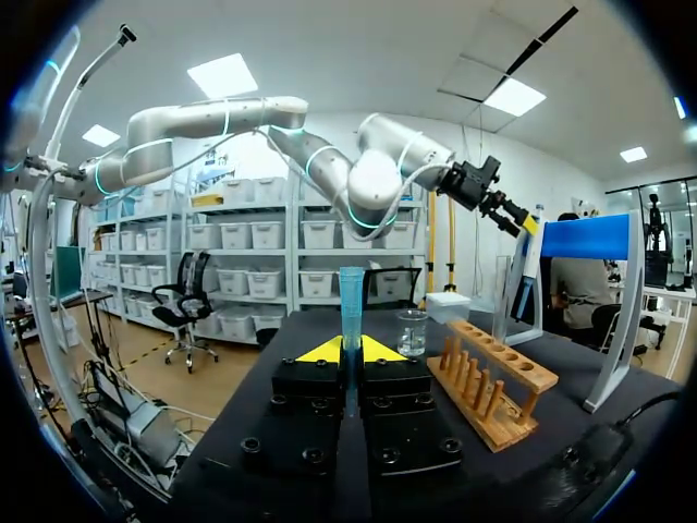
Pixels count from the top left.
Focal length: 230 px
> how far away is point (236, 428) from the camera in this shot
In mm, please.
191 millimetres.
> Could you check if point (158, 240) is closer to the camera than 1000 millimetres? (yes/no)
No.
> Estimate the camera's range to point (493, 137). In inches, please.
98.3 inches.
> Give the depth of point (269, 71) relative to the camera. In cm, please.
154.8 centimetres.
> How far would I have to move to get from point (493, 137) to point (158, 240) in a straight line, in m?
4.440 metres.
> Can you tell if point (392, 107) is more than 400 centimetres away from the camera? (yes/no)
No.
